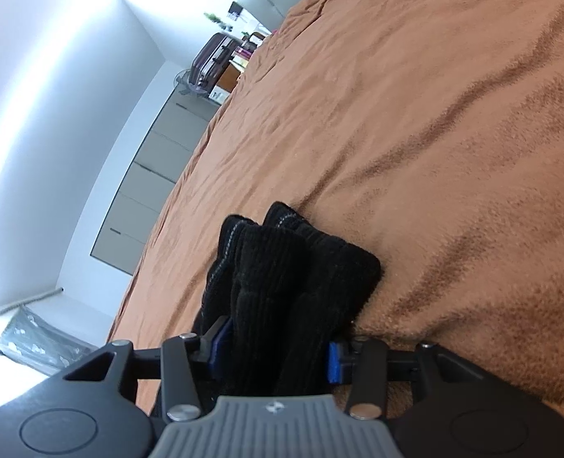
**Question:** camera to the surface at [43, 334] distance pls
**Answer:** around 2.22 metres

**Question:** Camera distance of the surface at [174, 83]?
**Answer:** around 3.14 metres

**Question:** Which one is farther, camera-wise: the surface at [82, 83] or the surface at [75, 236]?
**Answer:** the surface at [75, 236]

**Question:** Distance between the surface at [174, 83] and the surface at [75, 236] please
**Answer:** around 2.13 metres

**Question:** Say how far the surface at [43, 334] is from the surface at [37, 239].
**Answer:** around 0.96 metres

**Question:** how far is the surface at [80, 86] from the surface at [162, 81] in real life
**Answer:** around 1.17 metres

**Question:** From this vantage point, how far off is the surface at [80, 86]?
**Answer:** around 2.08 metres

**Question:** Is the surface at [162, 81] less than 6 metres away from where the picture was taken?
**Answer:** yep

